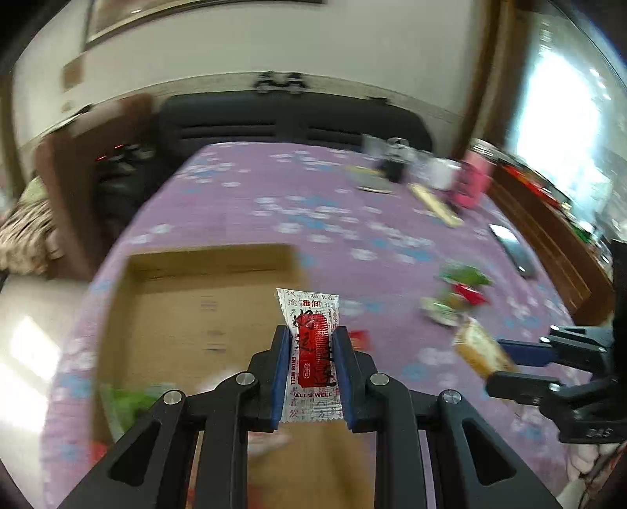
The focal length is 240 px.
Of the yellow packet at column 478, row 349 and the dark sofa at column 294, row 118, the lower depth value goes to the yellow packet.
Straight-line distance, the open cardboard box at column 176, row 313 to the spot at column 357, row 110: 150.4 cm.
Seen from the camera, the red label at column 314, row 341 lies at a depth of 12.2 cm.
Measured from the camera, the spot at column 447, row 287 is 30.6 cm away.
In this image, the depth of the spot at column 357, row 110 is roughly 122.8 cm.
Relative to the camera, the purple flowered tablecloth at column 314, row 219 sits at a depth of 36.9 cm.
